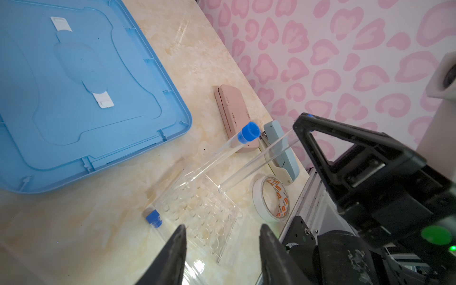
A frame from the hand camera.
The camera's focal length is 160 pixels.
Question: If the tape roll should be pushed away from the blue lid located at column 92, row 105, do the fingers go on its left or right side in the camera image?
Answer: left

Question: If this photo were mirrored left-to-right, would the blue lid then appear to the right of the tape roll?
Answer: yes

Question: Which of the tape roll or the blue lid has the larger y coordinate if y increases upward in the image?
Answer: the blue lid

